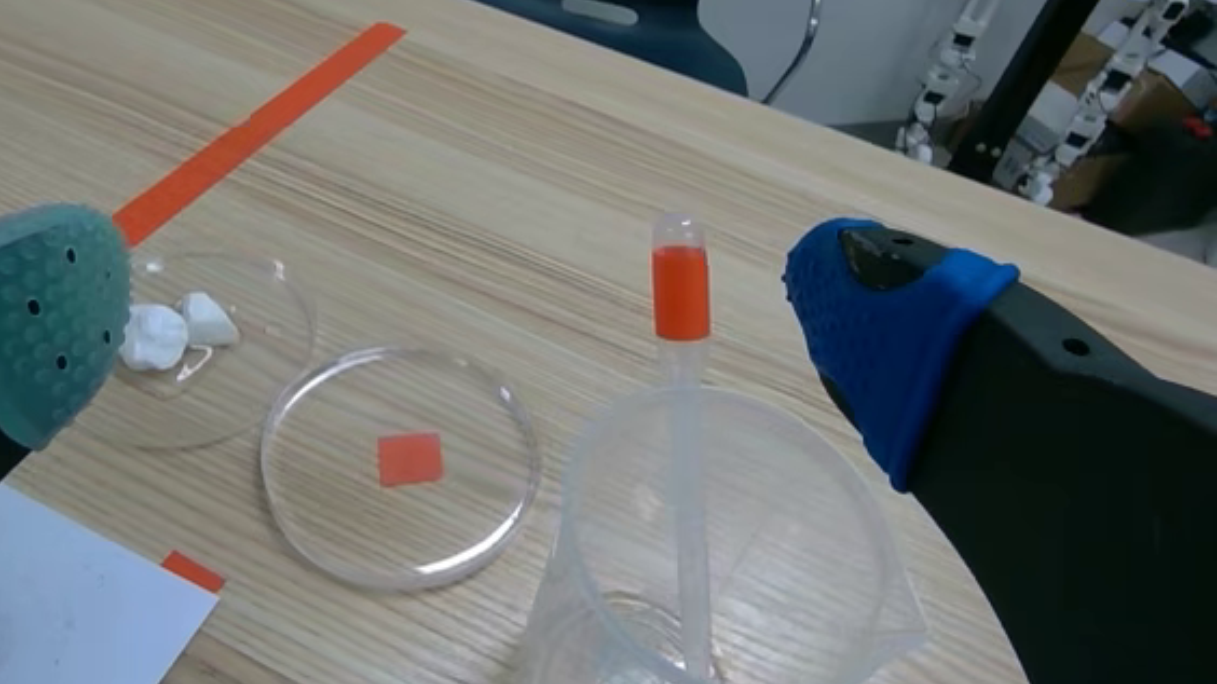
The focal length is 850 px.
For someone behind the camera facing the same way, is the petri dish at 402,460 on their right-hand side?
A. yes B. no
Answer:
B. no
Tapping the petri dish at 402,460 on its right edge sends it which way, away from the centre or toward the centre of the image?
A. toward the centre B. away from the centre
Answer:
B. away from the centre
